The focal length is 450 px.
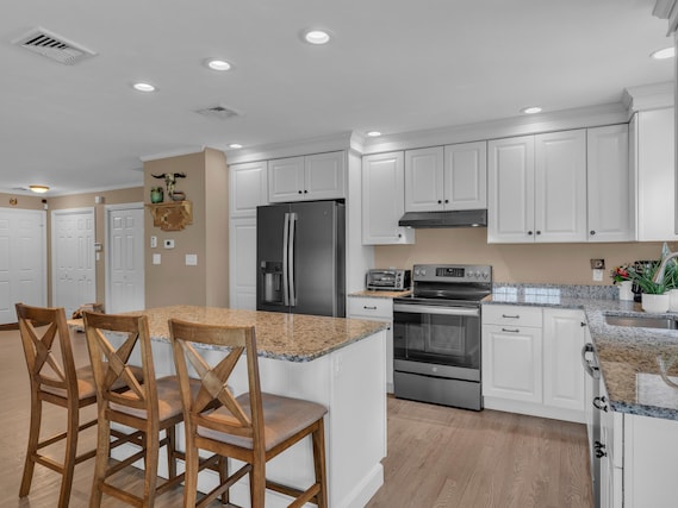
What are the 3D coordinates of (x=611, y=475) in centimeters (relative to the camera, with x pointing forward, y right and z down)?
(132, 81, 66)

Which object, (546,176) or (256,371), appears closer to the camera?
(256,371)

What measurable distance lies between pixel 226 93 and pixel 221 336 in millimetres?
2073

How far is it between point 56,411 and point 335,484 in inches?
105

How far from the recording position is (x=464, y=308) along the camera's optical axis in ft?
11.5

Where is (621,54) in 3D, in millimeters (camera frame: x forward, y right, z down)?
(2453, 1553, -1100)

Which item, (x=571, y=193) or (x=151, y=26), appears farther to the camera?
(x=571, y=193)

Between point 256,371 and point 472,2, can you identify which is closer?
point 256,371

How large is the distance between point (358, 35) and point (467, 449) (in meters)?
2.53

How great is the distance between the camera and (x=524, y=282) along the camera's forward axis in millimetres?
3930

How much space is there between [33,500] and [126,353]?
116 cm

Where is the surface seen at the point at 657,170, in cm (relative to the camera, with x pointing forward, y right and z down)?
(299, 213, -56)

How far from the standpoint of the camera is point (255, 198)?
4.62 meters

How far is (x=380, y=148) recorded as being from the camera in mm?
4209

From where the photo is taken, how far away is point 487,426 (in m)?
3.23

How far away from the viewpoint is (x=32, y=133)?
159 inches

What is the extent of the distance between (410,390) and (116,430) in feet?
7.26

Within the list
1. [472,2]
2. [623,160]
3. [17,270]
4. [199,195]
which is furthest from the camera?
[17,270]

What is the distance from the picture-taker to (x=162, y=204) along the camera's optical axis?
188 inches

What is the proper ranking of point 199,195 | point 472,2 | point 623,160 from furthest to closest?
point 199,195 → point 623,160 → point 472,2

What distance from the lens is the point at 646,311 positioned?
278 cm

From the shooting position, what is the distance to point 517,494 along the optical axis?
2.33m

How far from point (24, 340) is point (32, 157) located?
12.2 ft
